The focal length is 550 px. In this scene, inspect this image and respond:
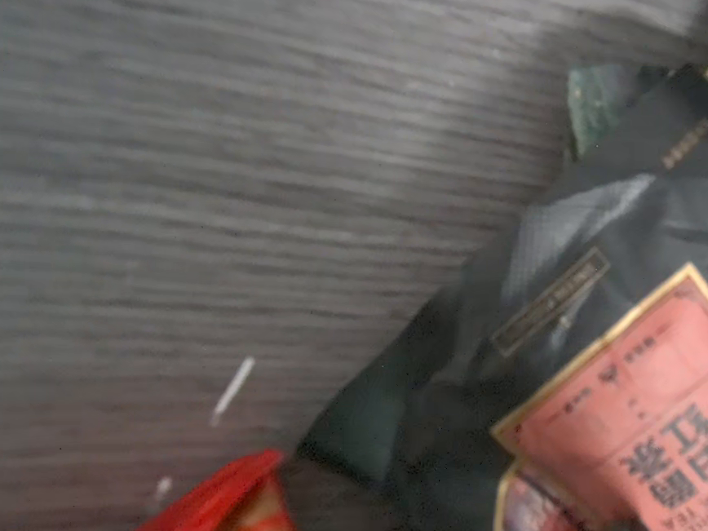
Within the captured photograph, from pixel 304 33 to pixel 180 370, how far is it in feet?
0.153

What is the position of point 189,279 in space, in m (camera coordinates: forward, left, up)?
(0.083, 0.021, -0.002)

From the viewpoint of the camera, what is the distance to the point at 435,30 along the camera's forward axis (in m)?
0.078

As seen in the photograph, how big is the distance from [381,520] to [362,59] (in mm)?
69

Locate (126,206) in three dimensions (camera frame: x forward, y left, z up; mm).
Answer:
(81, 27, 7)

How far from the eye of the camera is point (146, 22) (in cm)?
7.6

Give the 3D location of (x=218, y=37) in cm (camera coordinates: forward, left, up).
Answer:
(7.7, 1.6, 2.7)

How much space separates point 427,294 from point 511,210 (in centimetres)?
1.9

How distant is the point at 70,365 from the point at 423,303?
4.7 cm

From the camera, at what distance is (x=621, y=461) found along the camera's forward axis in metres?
0.070

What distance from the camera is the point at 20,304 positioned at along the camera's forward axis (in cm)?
8.2

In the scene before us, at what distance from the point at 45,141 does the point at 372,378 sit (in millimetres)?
49

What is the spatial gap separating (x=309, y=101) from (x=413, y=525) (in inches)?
2.29

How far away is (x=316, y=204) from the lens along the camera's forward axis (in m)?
0.083

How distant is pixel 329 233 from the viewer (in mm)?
84

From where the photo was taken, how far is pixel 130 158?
3.12 inches

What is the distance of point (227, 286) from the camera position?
8.4 cm

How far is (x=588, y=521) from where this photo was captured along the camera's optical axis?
74 mm
